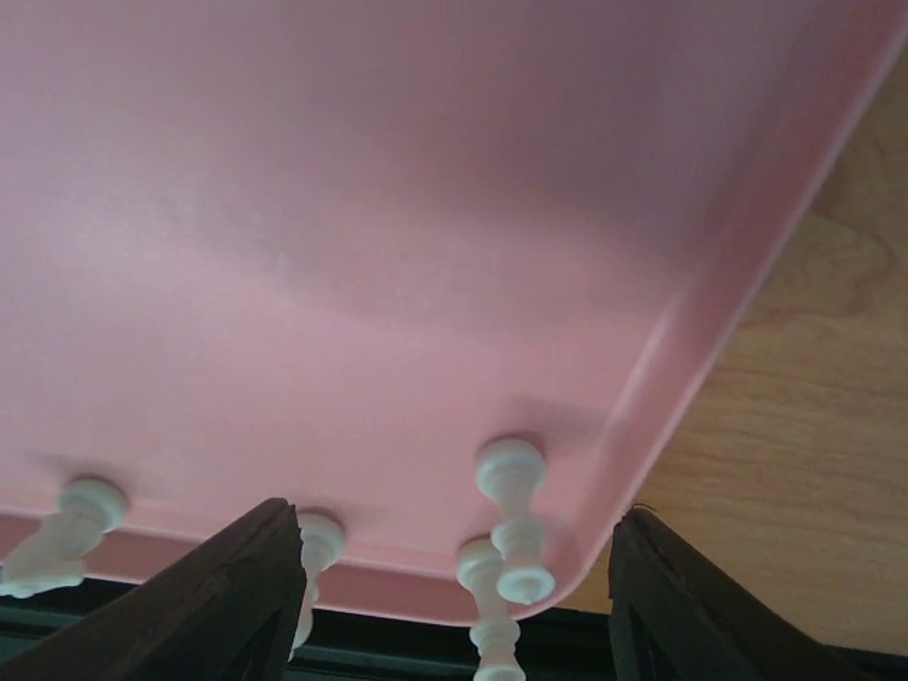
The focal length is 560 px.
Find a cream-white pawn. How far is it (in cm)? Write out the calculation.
Position in the image: (512, 468)
Edge pixels: (509, 438), (521, 604)
Span in pixels = sqrt((521 - 509)^2 + (604 - 438)^2) = 166 px
Actual span: about 4.0 cm
Depth = focal length * actual span / span in pixels = 560 * 4.0 / 166 = 13.5 cm
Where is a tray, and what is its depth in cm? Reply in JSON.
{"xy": [329, 244], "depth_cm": 11.8}
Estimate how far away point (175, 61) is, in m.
0.099
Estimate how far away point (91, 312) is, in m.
0.126
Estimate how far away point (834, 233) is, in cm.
12.1
